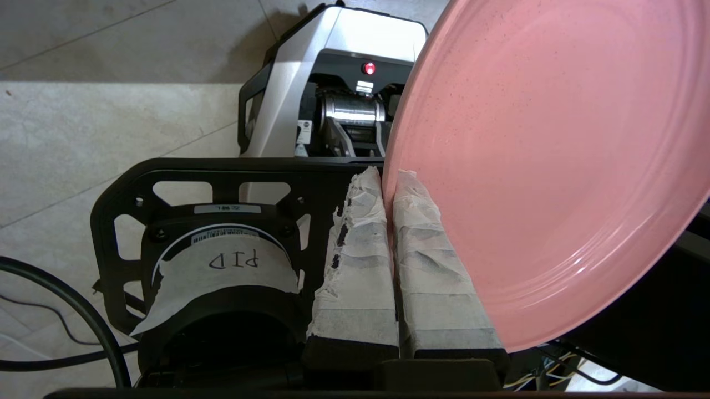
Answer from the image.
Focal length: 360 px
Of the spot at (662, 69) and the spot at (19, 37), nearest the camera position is the spot at (662, 69).
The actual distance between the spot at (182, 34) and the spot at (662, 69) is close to 101.5 centimeters.
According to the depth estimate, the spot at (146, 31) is 88.4 centimeters from the camera.
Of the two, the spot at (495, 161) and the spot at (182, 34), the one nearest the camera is the spot at (495, 161).
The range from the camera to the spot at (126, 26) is 86.6 centimeters.
